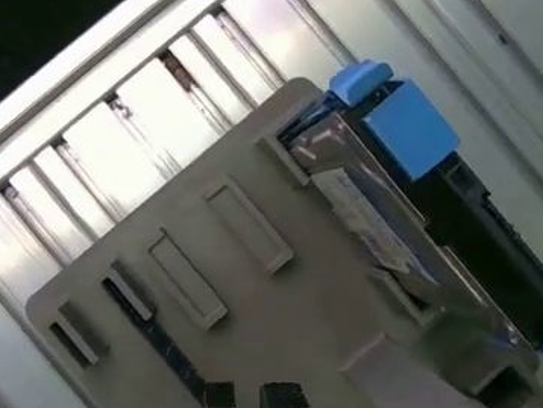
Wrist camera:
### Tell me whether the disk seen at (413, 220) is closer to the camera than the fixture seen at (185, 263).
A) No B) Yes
B)

